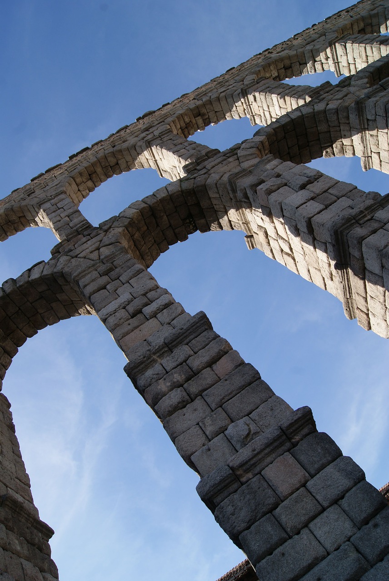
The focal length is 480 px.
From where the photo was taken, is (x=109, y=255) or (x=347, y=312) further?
(x=109, y=255)

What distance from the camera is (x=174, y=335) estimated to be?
6082 millimetres

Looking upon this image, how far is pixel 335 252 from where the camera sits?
6.08 metres

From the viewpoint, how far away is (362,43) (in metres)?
12.1

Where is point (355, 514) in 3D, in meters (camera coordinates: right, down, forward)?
(1.33, 1.87, 4.00)

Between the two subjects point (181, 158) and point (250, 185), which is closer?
point (250, 185)

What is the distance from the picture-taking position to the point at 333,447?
4531 millimetres

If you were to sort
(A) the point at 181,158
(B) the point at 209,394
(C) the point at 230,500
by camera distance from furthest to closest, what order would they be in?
(A) the point at 181,158 > (B) the point at 209,394 > (C) the point at 230,500

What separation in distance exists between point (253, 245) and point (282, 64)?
8127 millimetres

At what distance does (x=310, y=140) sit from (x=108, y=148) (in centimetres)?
593

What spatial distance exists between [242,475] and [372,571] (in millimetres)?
1323

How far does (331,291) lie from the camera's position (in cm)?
686

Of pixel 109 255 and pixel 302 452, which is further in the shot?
pixel 109 255

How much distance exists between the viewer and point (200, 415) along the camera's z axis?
522 cm

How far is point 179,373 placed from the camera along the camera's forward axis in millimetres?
5688

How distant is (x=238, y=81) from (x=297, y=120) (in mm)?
4998

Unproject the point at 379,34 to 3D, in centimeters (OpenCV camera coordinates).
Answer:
(510, -705, 1325)

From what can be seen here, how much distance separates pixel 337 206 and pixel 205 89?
31.7ft

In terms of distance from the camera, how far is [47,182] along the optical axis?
42.6 ft

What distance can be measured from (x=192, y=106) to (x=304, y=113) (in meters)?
4.96

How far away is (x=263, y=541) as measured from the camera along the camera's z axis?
4.08m

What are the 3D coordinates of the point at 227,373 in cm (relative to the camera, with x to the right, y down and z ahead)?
(38, 95, 550)

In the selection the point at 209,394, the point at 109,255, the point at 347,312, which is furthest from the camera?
the point at 109,255
